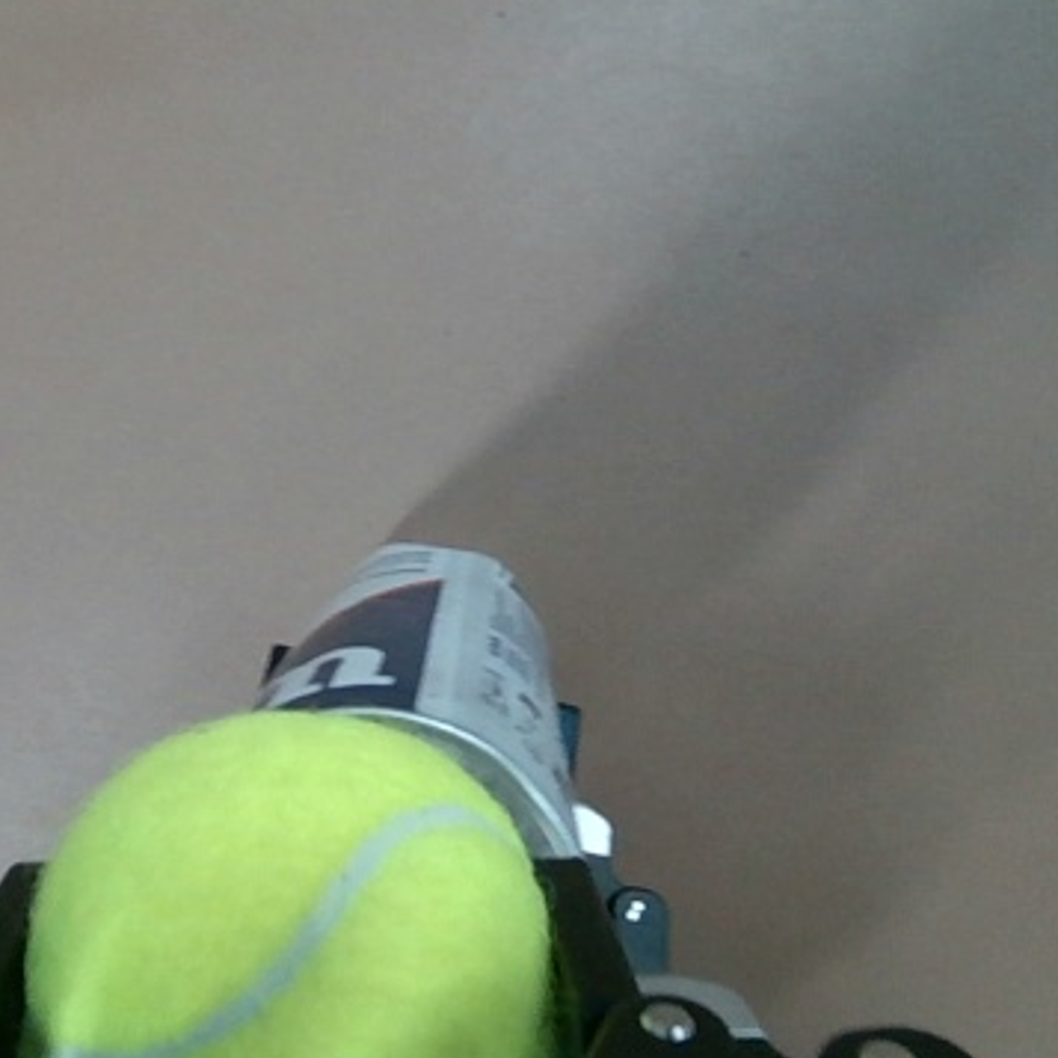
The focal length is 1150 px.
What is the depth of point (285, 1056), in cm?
10.8
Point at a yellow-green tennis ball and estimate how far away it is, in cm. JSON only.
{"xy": [291, 949], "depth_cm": 11.1}
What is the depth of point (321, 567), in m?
0.390
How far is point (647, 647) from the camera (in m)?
0.381
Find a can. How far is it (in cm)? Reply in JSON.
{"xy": [431, 644], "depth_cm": 22.7}
